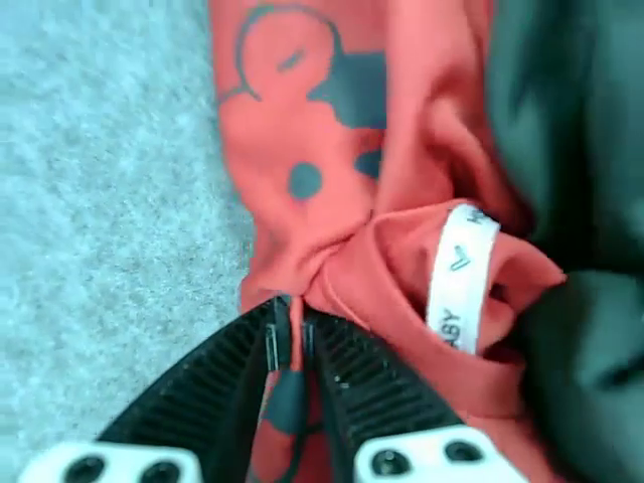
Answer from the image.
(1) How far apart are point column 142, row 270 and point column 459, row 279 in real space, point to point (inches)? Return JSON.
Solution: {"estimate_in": 4.2}
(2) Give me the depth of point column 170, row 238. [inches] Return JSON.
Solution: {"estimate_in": 6.2}
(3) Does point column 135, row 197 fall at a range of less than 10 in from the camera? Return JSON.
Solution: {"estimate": true}
